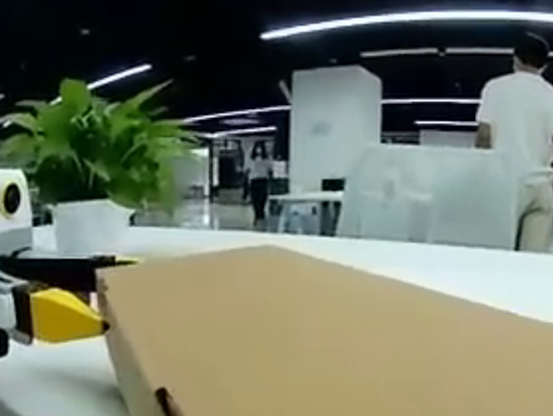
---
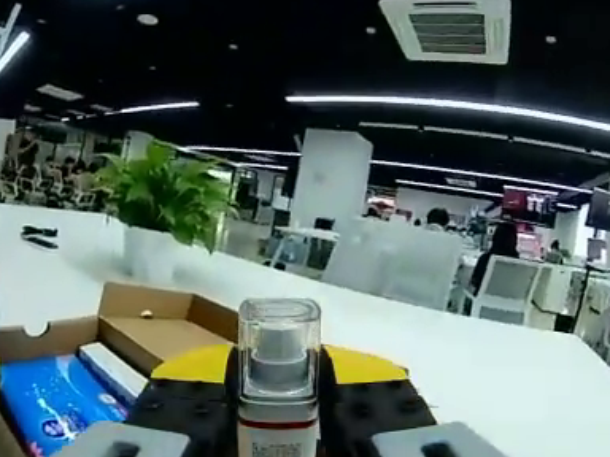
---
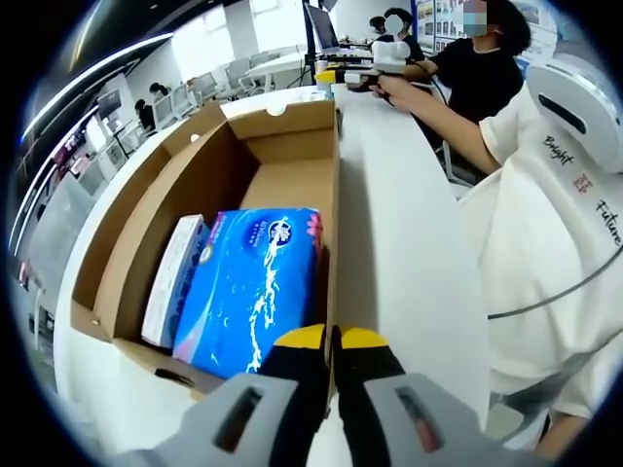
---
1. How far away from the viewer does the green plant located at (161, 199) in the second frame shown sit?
0.722 meters
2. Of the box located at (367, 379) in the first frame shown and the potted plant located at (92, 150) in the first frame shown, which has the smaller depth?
the box
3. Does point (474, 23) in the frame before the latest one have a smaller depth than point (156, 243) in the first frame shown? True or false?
false
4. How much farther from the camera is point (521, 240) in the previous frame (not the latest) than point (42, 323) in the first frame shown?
2.493 meters
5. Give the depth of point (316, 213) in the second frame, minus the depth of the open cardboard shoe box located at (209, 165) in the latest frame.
4.579 meters
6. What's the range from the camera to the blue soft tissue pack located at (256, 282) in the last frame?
0.124 meters
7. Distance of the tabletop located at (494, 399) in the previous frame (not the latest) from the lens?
0.428 meters
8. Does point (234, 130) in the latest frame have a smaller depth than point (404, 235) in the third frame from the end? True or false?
true
